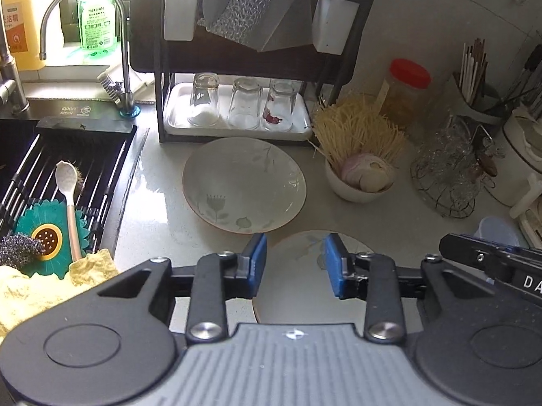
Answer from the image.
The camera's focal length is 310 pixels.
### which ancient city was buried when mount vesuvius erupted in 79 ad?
pompeii was buried by the eruption, along with nearby herculaneum.

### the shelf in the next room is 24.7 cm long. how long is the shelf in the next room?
24.7 cm

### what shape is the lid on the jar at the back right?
round

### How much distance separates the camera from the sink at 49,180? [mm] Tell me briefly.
Its depth is about 458 millimetres.

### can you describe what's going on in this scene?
a gripper with blue-tipped fingers is held over a pale kitchen counter with dishes on it. there's a dark sink area with a tap on the left, and upturned glasses on a white tray at the back. a bowl with noodle-like strands, a red-lidded jar and a wire rack sit towards the right.

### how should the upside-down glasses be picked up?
gently, one at a time, without squeezing hard

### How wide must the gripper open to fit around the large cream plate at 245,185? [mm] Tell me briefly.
183 millimetres, roughly.

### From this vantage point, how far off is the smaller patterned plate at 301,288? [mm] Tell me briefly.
370 millimetres from the camera.

